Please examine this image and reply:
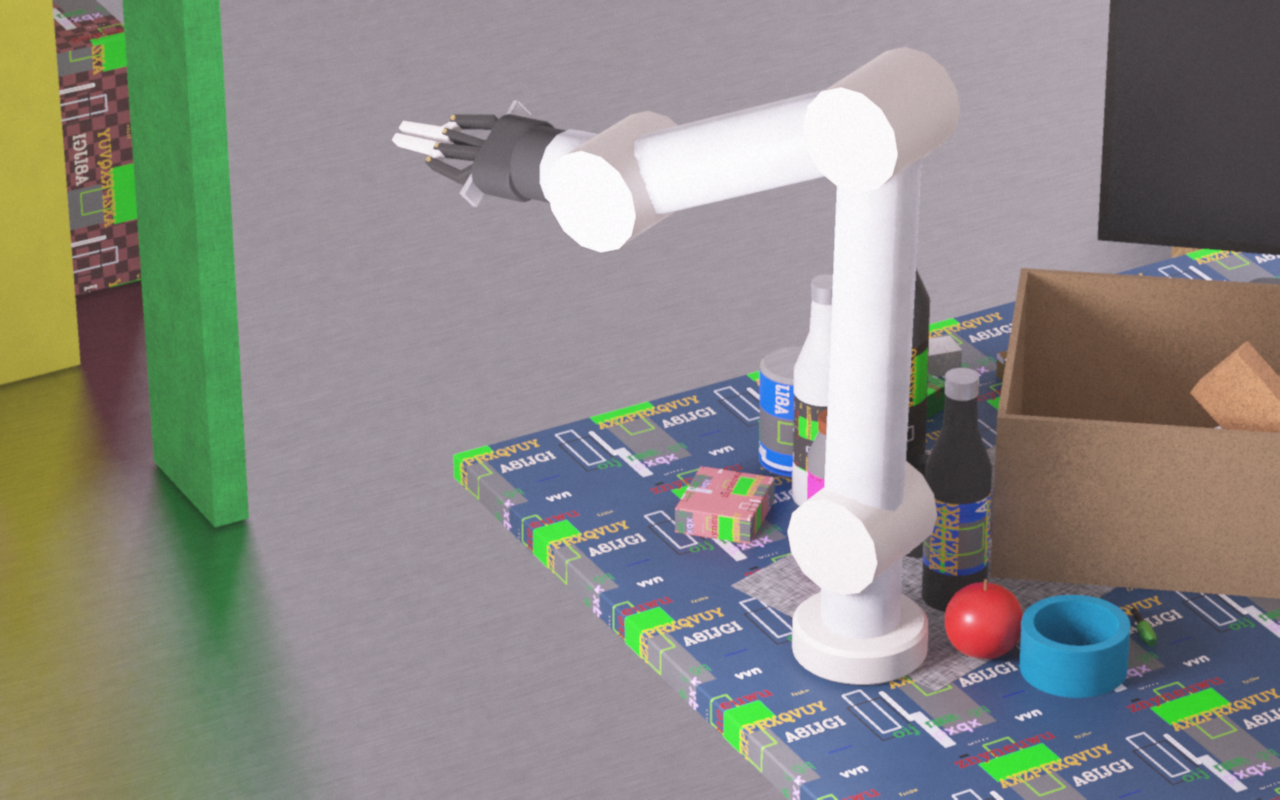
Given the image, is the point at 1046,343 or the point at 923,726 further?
the point at 1046,343

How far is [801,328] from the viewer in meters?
6.055

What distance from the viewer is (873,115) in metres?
3.535

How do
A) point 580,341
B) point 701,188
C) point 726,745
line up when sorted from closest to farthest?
point 701,188 → point 726,745 → point 580,341

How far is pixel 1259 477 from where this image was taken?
3876 millimetres

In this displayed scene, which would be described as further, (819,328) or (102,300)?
(102,300)

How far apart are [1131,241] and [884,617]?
740mm

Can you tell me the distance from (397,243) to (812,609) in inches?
99.48

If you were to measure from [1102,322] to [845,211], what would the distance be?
61.0 cm

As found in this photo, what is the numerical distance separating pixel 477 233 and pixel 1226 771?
9.168ft

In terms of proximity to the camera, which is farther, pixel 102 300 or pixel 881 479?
pixel 102 300

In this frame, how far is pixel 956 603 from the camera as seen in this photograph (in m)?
3.825

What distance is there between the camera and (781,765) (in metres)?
3.700

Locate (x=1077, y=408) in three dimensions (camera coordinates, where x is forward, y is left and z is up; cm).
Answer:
(420.3, -43.0, -0.8)

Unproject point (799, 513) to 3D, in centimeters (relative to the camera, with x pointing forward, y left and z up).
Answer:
(376.4, -14.0, -10.0)

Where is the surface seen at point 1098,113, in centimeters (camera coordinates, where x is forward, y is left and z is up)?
(667.5, -71.6, 44.7)

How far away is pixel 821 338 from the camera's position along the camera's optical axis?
4.004 m

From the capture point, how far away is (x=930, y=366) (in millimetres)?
4301

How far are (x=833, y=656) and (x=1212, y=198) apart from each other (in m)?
0.811

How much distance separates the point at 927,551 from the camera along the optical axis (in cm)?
390.2

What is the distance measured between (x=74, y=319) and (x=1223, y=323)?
7.362ft

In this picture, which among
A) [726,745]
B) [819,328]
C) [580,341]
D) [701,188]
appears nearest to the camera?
[701,188]

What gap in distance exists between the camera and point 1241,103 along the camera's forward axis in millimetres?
4290
